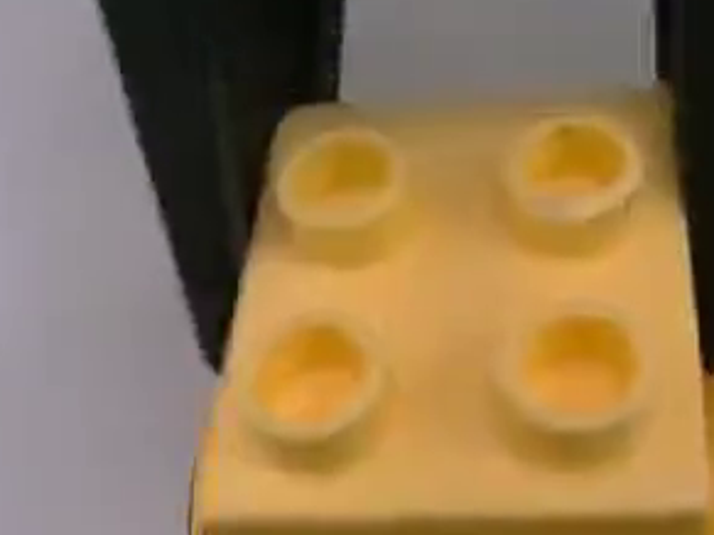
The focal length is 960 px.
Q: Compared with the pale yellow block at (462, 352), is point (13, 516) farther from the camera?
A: yes
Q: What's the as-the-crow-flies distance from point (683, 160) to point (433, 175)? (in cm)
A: roughly 1.9 centimetres
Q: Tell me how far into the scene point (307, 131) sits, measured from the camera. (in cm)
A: roughly 7.8 centimetres
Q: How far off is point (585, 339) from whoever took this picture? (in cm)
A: roughly 6.3 centimetres
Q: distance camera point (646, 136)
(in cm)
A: roughly 7.4 centimetres
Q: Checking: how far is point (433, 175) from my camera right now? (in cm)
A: roughly 7.5 centimetres
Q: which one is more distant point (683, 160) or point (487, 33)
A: point (487, 33)
